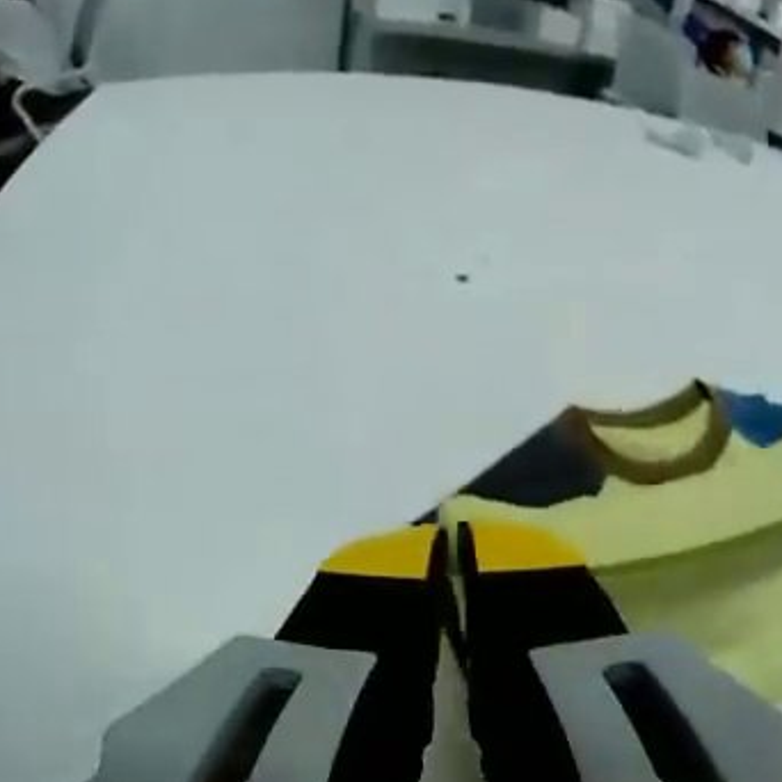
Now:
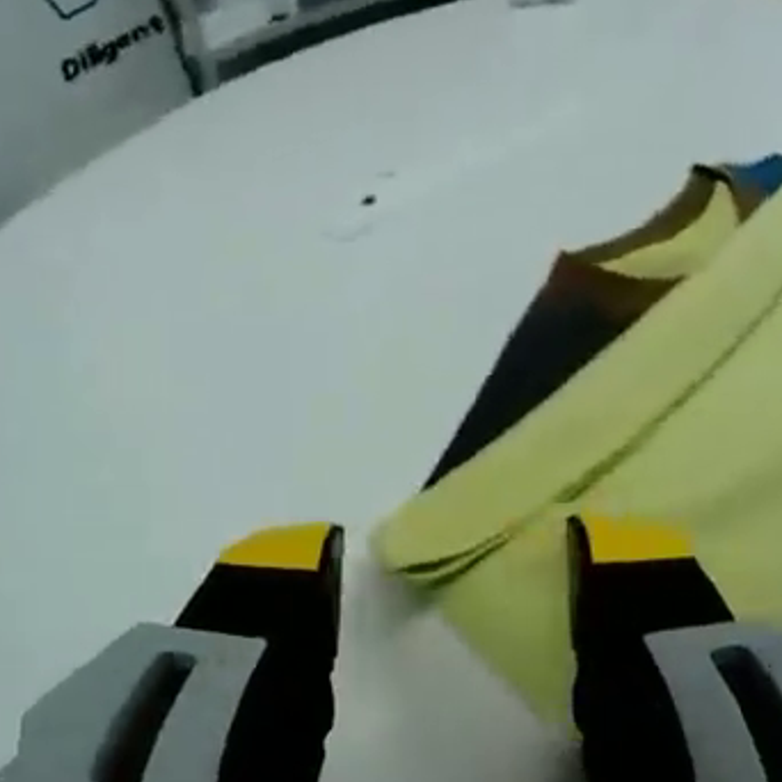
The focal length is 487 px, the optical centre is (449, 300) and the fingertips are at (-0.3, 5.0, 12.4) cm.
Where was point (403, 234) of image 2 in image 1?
[472, 317]
